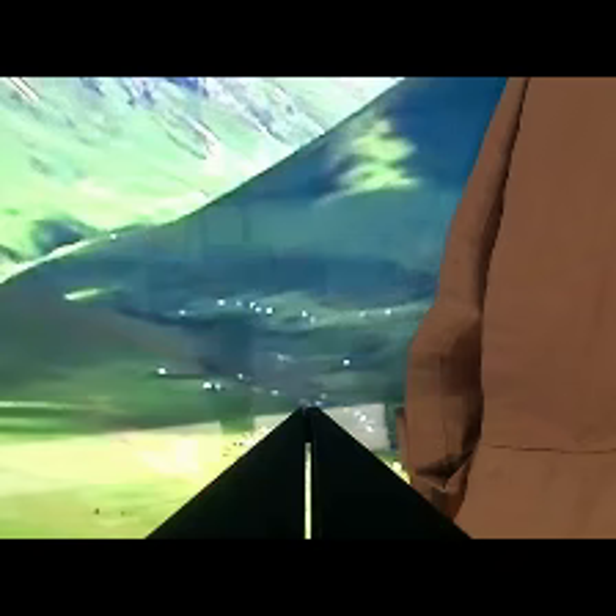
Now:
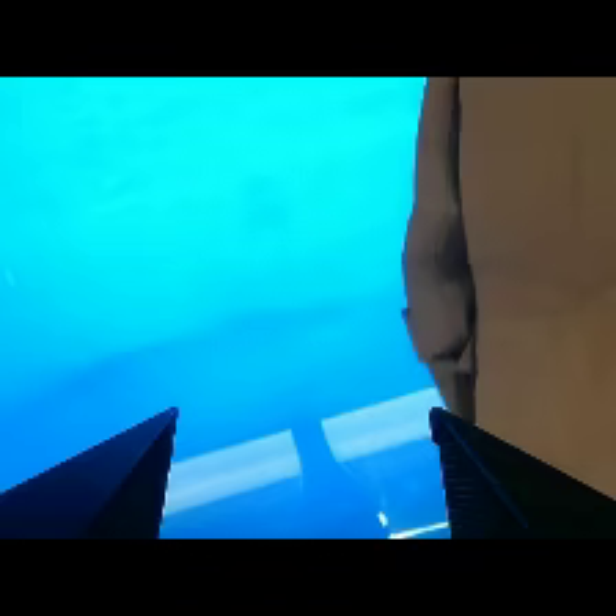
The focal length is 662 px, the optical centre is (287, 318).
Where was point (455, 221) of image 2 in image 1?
[473, 326]
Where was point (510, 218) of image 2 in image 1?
[532, 337]
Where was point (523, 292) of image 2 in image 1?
[531, 422]
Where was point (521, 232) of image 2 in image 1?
[541, 354]
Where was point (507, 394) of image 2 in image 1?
[490, 527]
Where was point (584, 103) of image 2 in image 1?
out of view
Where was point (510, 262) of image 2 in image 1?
[523, 386]
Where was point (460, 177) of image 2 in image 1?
[489, 281]
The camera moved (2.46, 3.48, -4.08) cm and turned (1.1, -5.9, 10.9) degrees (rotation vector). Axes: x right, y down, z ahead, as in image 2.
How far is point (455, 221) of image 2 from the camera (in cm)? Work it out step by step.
In image 1: (473, 326)
Lens distortion: small
Corrected for the turn = (473, 326) rotated by (-1.1, 5.9, -10.9) degrees = (548, 296)
Shift in x = 548 - 455 = 93 px
Pixels from centre = 548 - 287 = 261 px
Depth = (focal length × move right - pixels from centre × move ahead) / shift = (662 × 2.46 - 261 × (-4.08)) / 93 = (1628.52 - (-1064.88)) / 93 = 2693.4 / 93 = 29.0 cm
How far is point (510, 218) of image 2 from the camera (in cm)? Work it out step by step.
In image 1: (532, 337)
Lens distortion: small
Corrected for the turn = (532, 337) rotated by (-1.1, 5.9, -10.9) degrees = (613, 295)
Shift in x = 613 - 510 = 103 px
Pixels from centre = 613 - 287 = 326 px
Depth = (focal length × move right - pixels from centre × move ahead) / shift = (662 × 2.46 - 326 × (-4.08)) / 103 = (1628.52 - (-1330.08)) / 103 = 2958.6 / 103 = 28.7 cm
